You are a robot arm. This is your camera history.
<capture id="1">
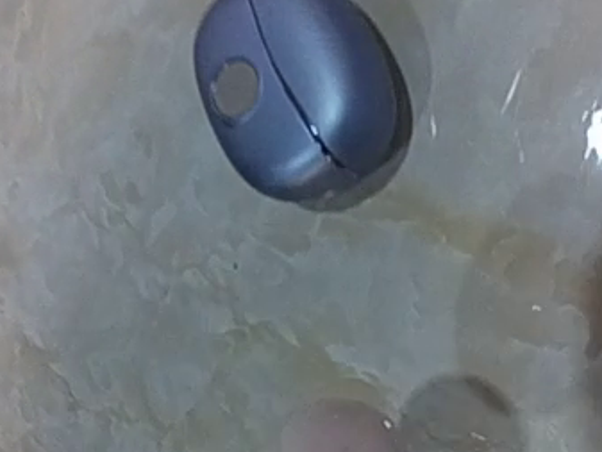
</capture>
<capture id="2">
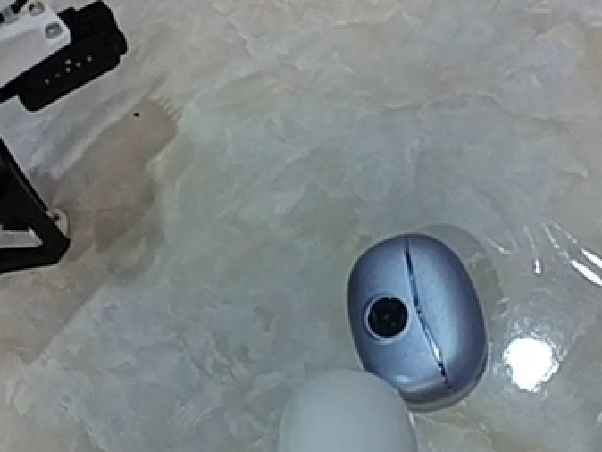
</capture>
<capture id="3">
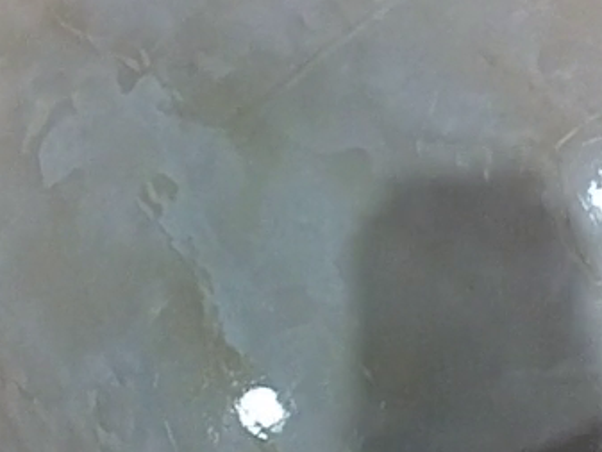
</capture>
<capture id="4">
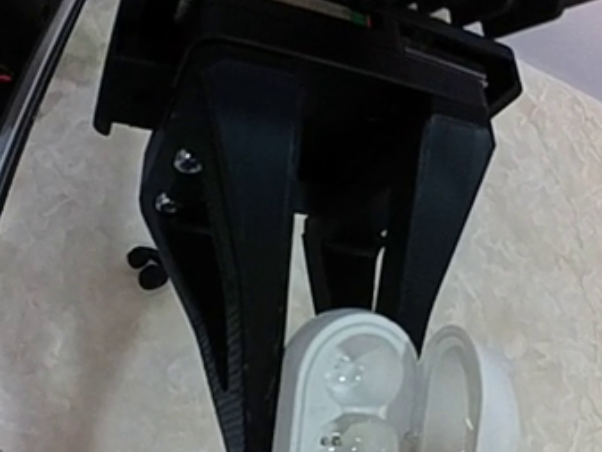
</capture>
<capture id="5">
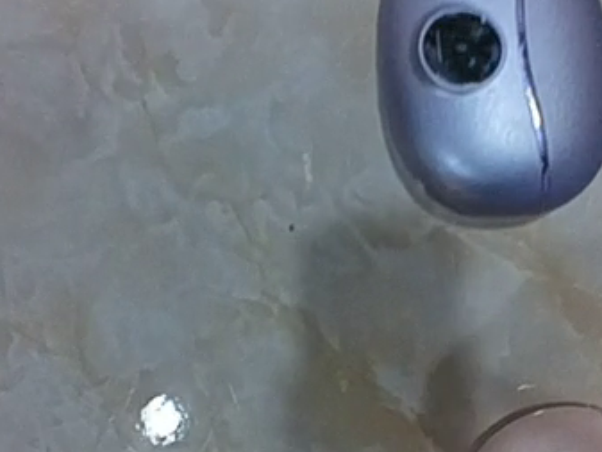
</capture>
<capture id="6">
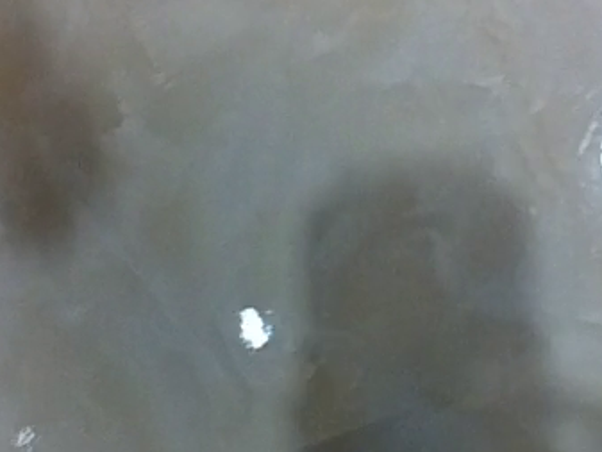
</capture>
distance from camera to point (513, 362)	91 mm
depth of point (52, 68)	126 mm
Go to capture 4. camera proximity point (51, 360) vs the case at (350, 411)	The case at (350, 411)
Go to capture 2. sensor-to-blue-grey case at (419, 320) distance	206 mm
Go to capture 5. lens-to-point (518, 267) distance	130 mm
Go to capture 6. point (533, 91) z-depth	90 mm
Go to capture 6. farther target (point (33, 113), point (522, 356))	Point (33, 113)
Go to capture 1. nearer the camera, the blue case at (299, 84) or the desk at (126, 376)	The blue case
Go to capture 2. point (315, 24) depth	307 mm
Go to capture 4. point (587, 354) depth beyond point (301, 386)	358 mm
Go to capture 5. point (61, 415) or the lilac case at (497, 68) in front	The lilac case at (497, 68)
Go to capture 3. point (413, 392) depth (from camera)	100 mm
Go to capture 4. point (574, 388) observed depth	438 mm
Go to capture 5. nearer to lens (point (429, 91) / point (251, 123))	Point (429, 91)
